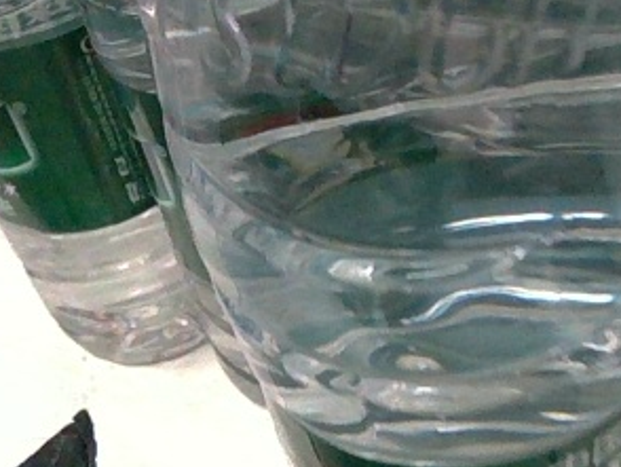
the spot at pixel [83, 379] distance from viewpoint:
27 cm.
line length the spot at pixel [450, 449] to the spot at pixel [134, 102]:
12 cm.
which nearer the spot at pixel [134, 102] or the spot at pixel [26, 214]:
The spot at pixel [134, 102].
depth reading for the spot at pixel [32, 43]:
19 cm.
farther-by the spot at pixel [11, 299] vs the spot at pixel [450, 449]:
22 cm.
depth of the spot at pixel [106, 438]:
25 cm.
